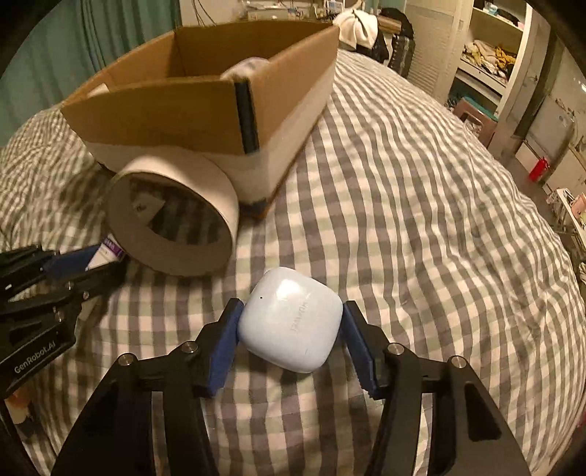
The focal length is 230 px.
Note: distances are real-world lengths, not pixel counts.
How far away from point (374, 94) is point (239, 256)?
0.966 ft

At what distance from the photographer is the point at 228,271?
139 millimetres

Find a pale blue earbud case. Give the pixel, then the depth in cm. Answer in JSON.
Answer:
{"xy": [291, 319], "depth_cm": 10.0}

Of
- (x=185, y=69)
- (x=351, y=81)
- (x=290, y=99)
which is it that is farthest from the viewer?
(x=351, y=81)

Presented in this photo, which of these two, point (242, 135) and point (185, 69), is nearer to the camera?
point (242, 135)

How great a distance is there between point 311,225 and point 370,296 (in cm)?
6.2

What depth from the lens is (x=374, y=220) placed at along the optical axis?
159 mm

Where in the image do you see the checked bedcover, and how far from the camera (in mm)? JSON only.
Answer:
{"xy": [421, 205], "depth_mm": 172}

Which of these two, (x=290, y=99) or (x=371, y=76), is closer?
(x=290, y=99)

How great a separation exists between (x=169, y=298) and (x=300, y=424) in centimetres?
11.2

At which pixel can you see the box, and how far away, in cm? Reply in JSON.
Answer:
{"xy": [205, 95], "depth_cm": 7.6}

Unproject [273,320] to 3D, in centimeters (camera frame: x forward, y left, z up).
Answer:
(9.8, 0.9, -3.4)

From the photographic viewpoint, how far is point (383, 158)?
0.187 metres

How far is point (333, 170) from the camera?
0.174 metres

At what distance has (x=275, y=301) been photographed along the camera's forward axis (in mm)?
102

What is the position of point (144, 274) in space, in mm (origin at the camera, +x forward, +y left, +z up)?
(134, 105, -20)

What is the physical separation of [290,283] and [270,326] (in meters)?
0.023

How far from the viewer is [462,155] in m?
0.193

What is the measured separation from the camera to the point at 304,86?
125mm

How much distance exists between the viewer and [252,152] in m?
0.106
